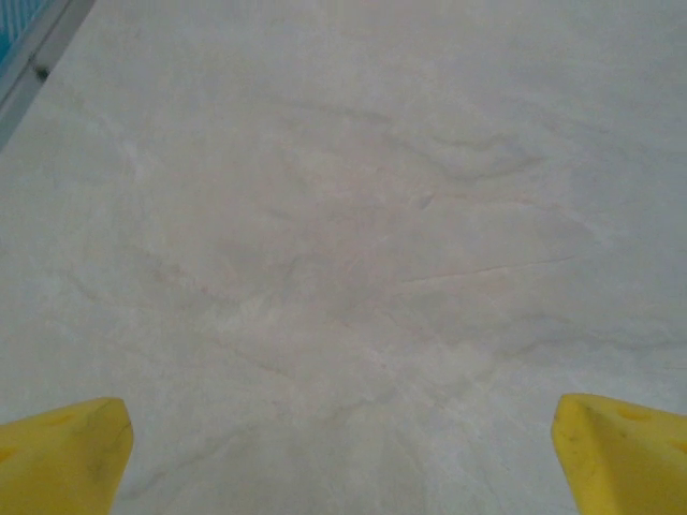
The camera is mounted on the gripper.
| farther-by the spot at pixel column 510, row 75 vs the spot at pixel column 396, row 497 | 4.2 inches |
| the spot at pixel column 306, row 396 distance from viewpoint | 8.0 inches |
| distance from camera to the spot at pixel column 166, row 330 | 8.4 inches |
| range to the spot at pixel column 341, row 179 | 10.0 inches |
| distance from camera to the spot at pixel column 660, row 495 | 2.5 inches |
| camera-to-spot at pixel column 326, row 339 distance | 8.5 inches |
| the spot at pixel column 396, row 497–the spot at pixel column 166, row 330 distance | 5.3 inches |
